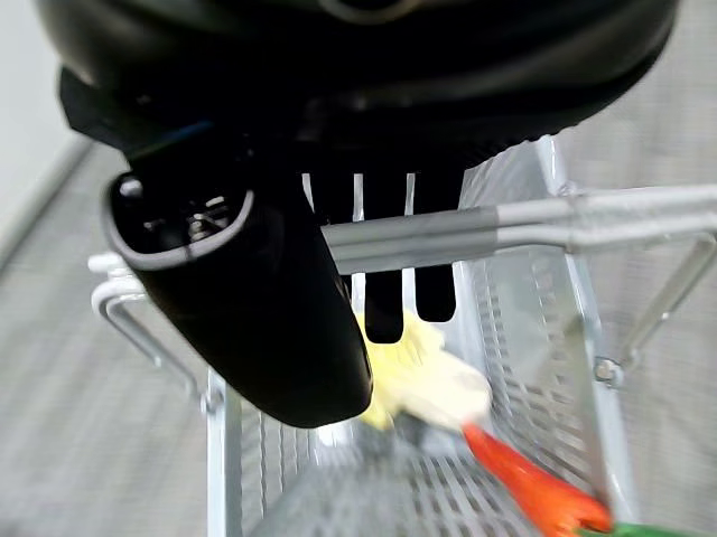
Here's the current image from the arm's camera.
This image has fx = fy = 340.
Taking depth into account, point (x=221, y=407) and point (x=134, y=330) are 2.8in apart.
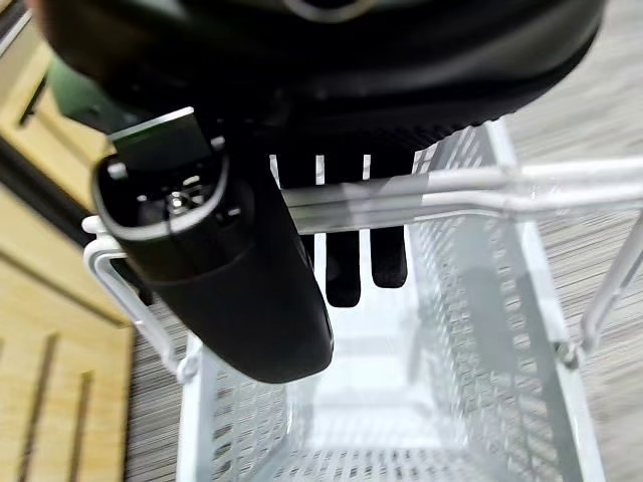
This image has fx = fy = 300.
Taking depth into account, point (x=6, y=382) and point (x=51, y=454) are 4.7in apart.
